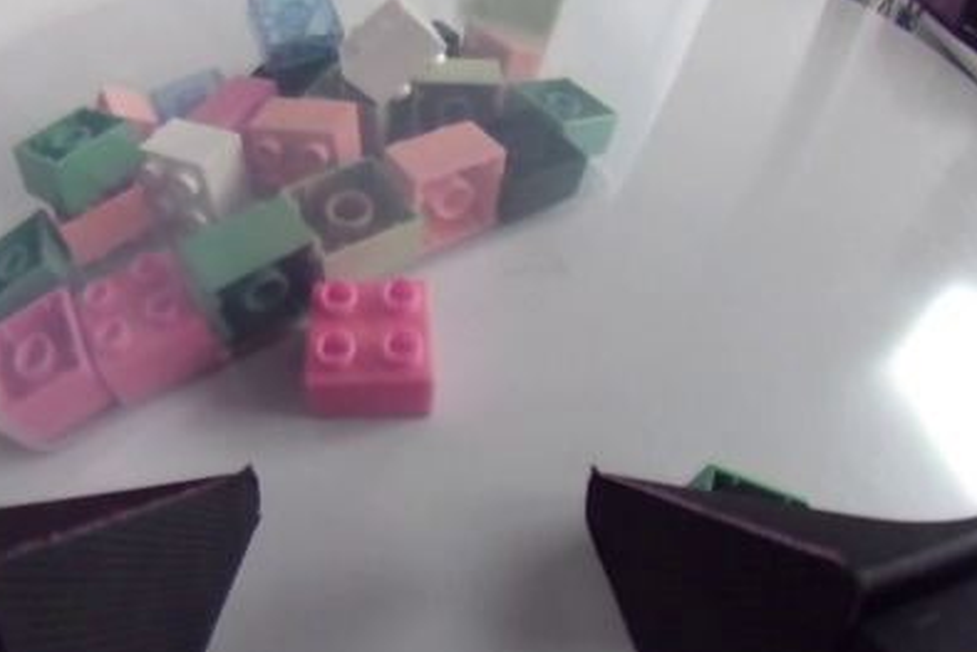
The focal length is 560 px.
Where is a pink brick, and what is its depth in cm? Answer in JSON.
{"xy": [370, 343], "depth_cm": 13.7}
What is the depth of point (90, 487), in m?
0.132
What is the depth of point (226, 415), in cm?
14.7
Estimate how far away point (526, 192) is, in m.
0.174
